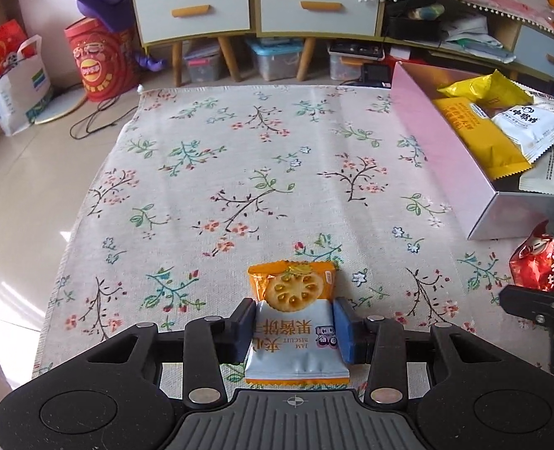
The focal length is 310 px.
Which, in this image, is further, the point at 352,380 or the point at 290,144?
the point at 290,144

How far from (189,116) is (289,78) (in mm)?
844

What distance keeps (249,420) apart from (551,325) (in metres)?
0.157

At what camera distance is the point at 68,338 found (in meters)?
0.155

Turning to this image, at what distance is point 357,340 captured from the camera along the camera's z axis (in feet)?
0.326

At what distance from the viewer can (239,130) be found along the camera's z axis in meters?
0.274

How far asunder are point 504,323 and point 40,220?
0.983m

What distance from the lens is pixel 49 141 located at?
3.014 feet

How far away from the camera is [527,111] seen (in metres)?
0.189

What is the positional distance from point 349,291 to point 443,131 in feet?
0.461

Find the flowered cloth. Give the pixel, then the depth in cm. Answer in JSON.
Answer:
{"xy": [213, 176], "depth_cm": 23.7}

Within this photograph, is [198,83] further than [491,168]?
Yes

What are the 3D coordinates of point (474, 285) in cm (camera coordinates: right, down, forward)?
(12.6, 3.9, 16.7)

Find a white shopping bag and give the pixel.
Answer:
[13,89]

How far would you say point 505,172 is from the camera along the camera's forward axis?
187 mm

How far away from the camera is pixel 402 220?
20.3 centimetres

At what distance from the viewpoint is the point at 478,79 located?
229mm

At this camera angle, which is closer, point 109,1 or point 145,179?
point 145,179

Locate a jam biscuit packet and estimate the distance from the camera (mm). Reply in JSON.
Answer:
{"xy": [294, 318], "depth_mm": 140}

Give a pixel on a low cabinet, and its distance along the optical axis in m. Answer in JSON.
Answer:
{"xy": [254, 10], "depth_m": 0.782}

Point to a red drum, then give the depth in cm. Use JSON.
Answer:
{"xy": [103, 60], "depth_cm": 91.3}

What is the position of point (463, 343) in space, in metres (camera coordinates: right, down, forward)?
(0.056, 0.036, 0.077)
